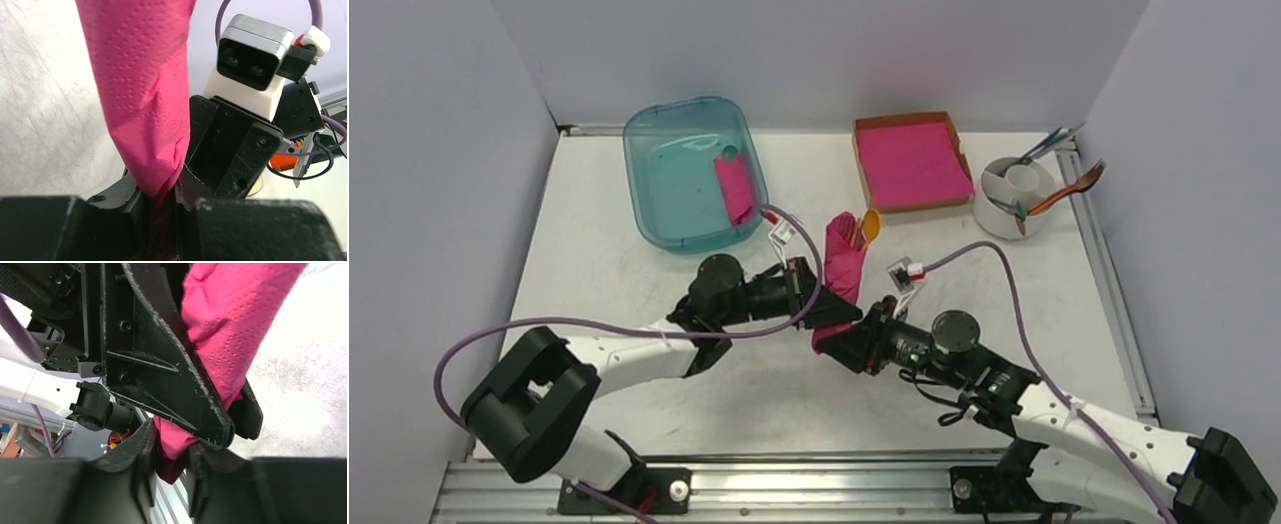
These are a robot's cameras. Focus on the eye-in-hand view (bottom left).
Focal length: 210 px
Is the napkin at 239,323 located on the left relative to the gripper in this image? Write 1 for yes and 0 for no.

0

